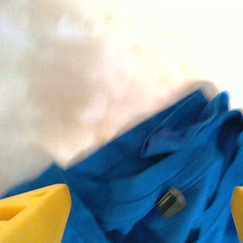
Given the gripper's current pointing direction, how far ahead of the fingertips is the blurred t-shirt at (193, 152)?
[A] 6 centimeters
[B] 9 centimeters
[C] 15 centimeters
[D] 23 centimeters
[A] 6 centimeters
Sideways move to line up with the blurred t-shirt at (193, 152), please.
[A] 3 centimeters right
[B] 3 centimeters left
[A] 3 centimeters right
